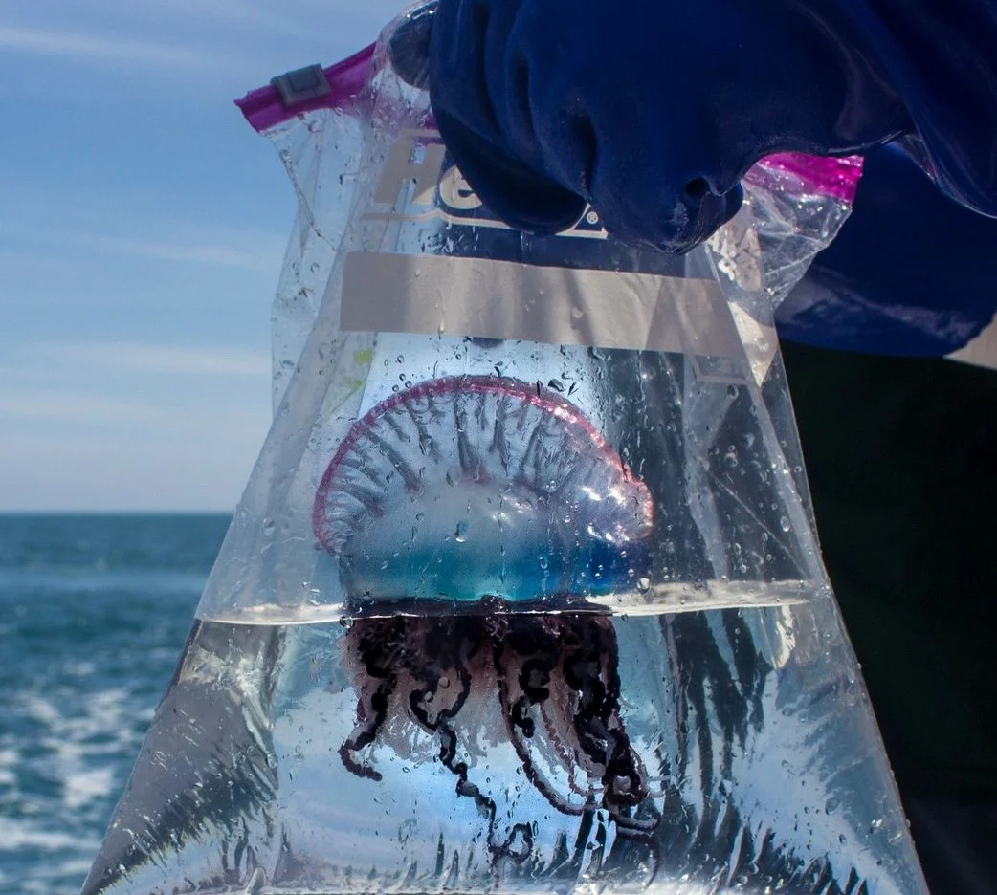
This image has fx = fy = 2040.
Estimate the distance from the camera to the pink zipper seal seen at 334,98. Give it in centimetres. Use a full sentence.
Along the camera's viewing axis, the pink zipper seal seen at 334,98 is 70.5 cm out.
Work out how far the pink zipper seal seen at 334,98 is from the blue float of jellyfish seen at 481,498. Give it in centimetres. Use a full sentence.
The Euclidean distance from the pink zipper seal seen at 334,98 to the blue float of jellyfish seen at 481,498 measures 15.9 cm.
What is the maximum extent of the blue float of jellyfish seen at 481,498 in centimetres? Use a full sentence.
From one end to the other, the blue float of jellyfish seen at 481,498 is roughly 10.6 cm.
